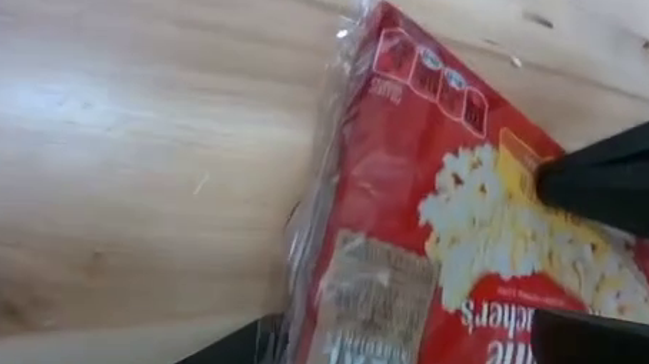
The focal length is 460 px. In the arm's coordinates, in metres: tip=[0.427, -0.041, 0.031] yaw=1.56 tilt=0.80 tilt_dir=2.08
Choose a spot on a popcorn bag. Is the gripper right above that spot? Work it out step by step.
Popcorn bag: at (433, 253)
Spot straight below the gripper: (359, 325)
Error right in the image ≈ 0.027 m
Error up in the image ≈ 0.018 m
Image right, in the arm's axes = (cos(yaw), sin(yaw)) = (cos(1.56), sin(1.56)) = (0.011, 1.000)
Image up, in the arm's axes = (-sin(yaw), cos(yaw)) = (-1.000, 0.011)
Move = error right × image right + error up × image up = 0.027 × (0.011, 1.000) + 0.018 × (-1.000, 0.011) = (-0.018, 0.027) m
Target = tip + move = (0.427, -0.041) + (-0.018, 0.027) = (0.409, -0.014) m
Distance to move = √((-0.018)² + 0.027²) = 0.032 m
Lined up (within 0.02 m)? 0.032 ≥ 0.02, so no
